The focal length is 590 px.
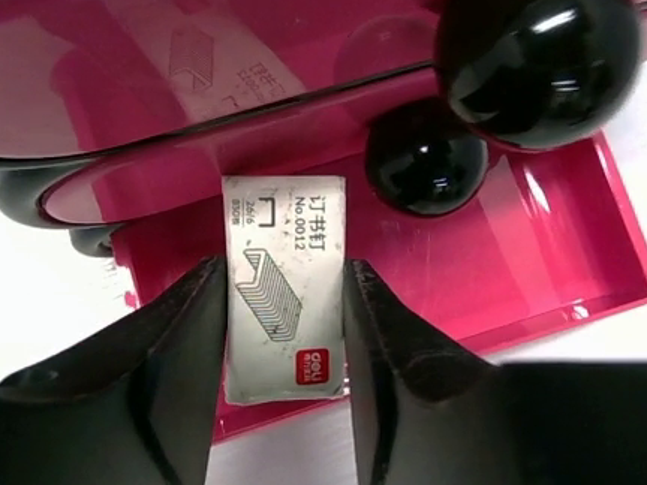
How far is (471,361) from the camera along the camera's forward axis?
0.274 ft

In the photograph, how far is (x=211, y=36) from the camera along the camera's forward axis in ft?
0.25

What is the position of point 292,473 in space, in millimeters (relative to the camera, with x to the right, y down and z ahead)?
(-11, 86, 223)

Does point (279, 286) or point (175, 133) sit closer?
point (175, 133)

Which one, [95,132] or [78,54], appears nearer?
[78,54]

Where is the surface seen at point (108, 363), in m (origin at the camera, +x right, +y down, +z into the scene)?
(-0.030, 0.017, 0.082)

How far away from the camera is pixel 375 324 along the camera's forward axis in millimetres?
99

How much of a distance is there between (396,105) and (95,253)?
0.11m

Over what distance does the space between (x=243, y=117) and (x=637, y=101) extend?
228mm

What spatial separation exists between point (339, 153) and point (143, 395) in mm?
100

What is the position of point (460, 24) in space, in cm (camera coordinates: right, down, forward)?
(2.0, -3.1, 8.3)

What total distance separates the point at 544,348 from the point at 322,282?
0.458 ft

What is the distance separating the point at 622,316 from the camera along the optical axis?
0.819 ft

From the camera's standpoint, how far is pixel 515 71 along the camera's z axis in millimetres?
79

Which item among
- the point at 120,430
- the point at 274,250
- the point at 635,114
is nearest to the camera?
the point at 120,430

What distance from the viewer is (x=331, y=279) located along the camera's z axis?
0.14m

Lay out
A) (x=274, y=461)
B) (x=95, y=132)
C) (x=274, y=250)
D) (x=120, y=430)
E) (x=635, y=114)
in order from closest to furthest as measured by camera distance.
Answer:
(x=120, y=430), (x=95, y=132), (x=274, y=250), (x=274, y=461), (x=635, y=114)

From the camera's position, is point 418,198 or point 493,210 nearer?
point 418,198

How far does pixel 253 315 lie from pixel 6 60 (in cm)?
8.6

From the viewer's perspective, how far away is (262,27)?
0.08 metres

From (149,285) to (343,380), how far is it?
0.08 m

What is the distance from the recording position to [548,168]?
234 millimetres

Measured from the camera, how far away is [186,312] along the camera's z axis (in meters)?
0.10
